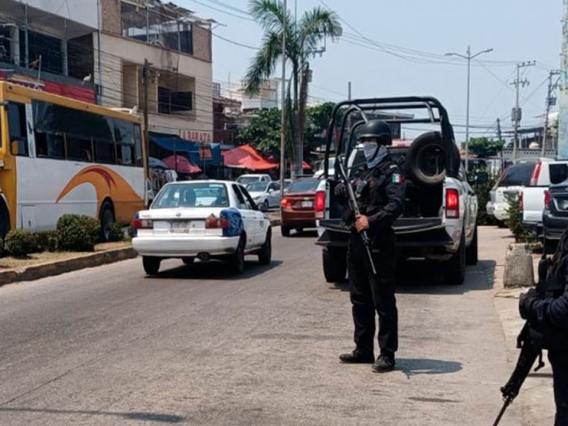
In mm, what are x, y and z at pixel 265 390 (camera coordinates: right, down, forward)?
(-141, 1339, 6148)

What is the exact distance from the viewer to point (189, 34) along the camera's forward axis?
46.8m

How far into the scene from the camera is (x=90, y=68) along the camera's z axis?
39724 millimetres

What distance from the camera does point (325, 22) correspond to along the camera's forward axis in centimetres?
3435

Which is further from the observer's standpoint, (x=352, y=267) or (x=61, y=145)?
(x=61, y=145)

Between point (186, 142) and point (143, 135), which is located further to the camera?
point (186, 142)

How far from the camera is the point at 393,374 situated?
6.71 m

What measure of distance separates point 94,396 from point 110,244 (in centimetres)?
1206

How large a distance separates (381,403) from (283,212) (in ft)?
51.1

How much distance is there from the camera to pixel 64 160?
1829 cm

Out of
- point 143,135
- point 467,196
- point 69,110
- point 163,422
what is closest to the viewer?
point 163,422

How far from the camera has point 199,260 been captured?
14172mm

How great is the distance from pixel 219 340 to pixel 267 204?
27793 millimetres

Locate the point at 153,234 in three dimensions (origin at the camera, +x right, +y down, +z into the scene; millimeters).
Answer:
(-2013, 333, 12597)

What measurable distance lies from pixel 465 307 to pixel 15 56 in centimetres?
2869

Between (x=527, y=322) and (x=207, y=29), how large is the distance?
46580 millimetres

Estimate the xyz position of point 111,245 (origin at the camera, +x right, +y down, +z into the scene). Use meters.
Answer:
(-3.66, 0.70, 17.36)

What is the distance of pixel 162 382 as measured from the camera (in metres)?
6.34

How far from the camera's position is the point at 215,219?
12476 mm

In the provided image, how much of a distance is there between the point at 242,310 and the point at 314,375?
10.2 feet

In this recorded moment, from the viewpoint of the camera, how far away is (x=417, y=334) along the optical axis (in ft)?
27.4

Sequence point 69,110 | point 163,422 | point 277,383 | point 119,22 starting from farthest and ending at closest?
point 119,22 → point 69,110 → point 277,383 → point 163,422

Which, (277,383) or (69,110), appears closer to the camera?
(277,383)
